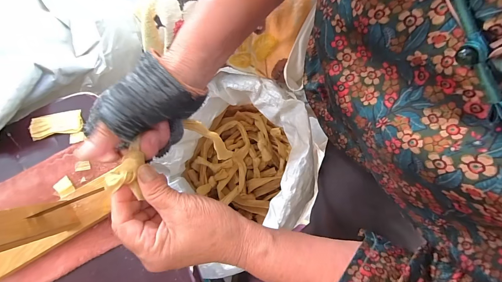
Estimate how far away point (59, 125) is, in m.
0.35
